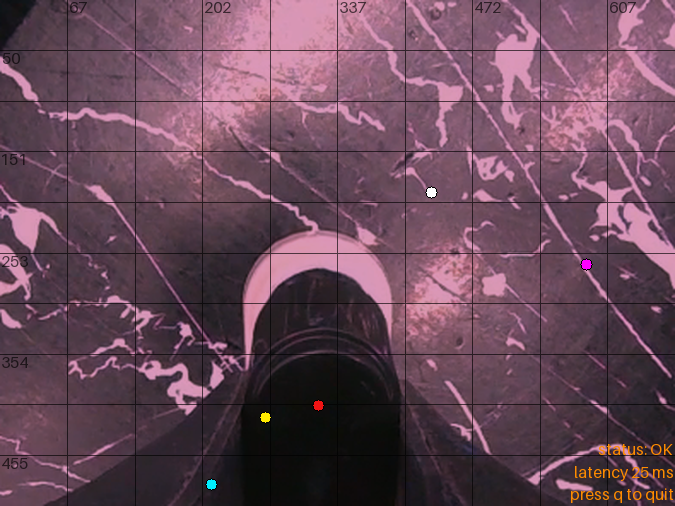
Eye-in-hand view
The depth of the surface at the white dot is 0.170 metres.
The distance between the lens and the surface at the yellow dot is 0.113 metres.
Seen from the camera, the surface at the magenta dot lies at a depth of 0.177 metres.
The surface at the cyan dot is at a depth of 0.090 metres.
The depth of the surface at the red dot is 0.112 metres.
